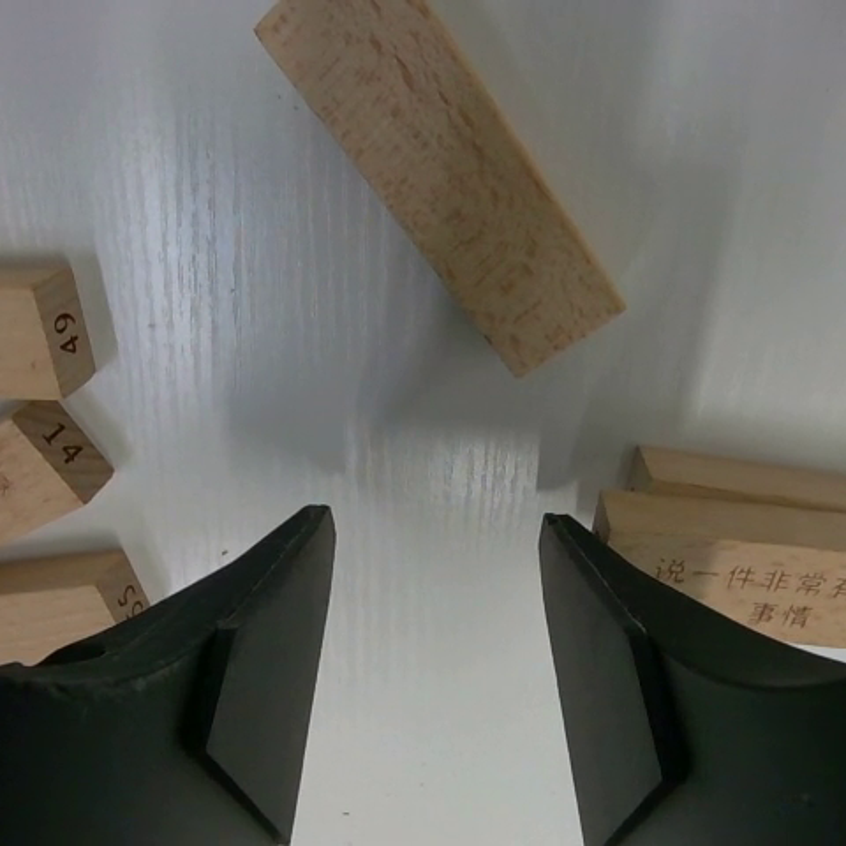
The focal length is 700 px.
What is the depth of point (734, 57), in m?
0.12
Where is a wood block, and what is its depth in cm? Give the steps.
Position in the image: (378, 66)
Opposite edges: (386, 204), (501, 117)
Span in the image = sqrt((501 - 386)**2 + (204 - 117)**2) = 144 px
Actual span ~ 2.4 cm
Depth = focal length * actual span / span in the image = 700 * 2.4 / 144 = 11.7 cm
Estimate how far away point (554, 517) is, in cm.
13.8
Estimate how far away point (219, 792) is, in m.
0.08
